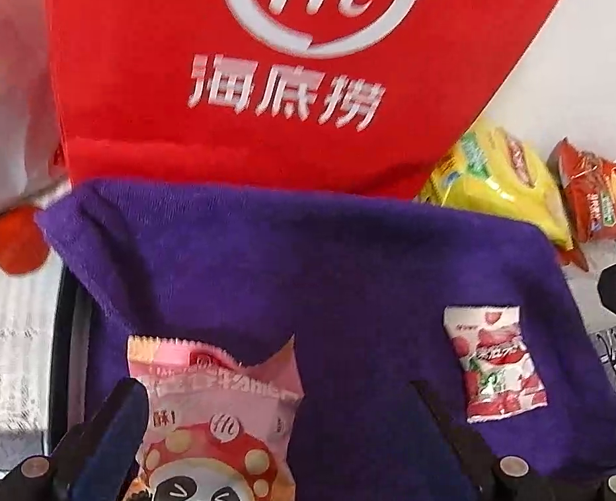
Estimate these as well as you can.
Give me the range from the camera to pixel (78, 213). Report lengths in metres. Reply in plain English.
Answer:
The distance between the camera and pixel (78, 213) comes out to 0.167 metres.
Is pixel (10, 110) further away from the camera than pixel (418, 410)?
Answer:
yes
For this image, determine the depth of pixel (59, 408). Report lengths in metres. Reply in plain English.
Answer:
Pixel (59, 408) has a depth from the camera of 0.127 metres.
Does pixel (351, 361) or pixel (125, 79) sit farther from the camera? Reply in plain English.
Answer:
Between pixel (125, 79) and pixel (351, 361), the one that lies farther from the camera is pixel (351, 361).
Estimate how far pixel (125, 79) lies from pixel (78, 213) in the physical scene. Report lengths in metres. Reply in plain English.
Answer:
The real-world distance between pixel (78, 213) and pixel (125, 79) is approximately 0.066 metres.
